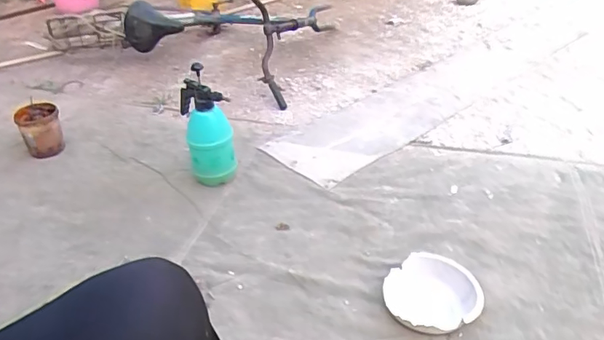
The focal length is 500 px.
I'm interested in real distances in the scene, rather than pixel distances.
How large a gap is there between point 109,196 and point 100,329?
0.99 meters

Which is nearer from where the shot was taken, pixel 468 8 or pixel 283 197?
pixel 283 197

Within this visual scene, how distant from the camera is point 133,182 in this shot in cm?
137.9

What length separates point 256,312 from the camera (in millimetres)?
1006

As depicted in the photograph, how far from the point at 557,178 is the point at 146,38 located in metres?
1.58

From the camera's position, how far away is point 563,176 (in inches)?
52.06

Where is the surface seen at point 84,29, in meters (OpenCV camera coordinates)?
(-0.917, -0.593, 2.058)

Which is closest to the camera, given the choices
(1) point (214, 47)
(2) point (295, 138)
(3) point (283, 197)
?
(3) point (283, 197)

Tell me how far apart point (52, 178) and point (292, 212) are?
68.5 centimetres

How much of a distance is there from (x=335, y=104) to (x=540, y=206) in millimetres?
712

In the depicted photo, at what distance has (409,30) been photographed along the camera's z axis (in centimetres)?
202.8

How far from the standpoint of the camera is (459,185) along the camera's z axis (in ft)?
4.30

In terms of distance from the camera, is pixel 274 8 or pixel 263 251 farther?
pixel 274 8

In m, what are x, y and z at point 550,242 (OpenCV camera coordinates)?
(0.537, 0.157, 1.137)

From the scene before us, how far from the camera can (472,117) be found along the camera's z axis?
153.5 cm

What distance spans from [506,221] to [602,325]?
0.973 ft

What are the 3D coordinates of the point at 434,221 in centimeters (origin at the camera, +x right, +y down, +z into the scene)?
(30.8, 12.1, 120.9)

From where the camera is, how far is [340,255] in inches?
43.97

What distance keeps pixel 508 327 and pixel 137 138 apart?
1.19 metres

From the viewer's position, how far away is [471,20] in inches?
81.71

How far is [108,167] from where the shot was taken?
1.43 m

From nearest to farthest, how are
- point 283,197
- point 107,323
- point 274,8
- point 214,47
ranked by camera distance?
point 107,323 → point 283,197 → point 214,47 → point 274,8

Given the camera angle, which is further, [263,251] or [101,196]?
[101,196]
